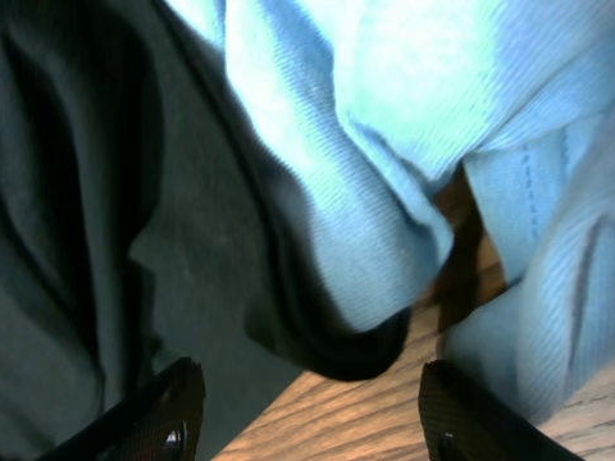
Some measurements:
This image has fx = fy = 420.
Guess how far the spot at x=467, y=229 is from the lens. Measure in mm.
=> roughly 99 millimetres
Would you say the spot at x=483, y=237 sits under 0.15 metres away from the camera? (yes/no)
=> yes
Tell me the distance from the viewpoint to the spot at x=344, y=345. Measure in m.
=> roughly 0.119 metres
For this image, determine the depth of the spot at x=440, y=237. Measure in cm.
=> roughly 9.6 centimetres
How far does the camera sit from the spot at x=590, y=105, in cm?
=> roughly 7.4 centimetres
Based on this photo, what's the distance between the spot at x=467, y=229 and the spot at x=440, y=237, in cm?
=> roughly 0.8 centimetres
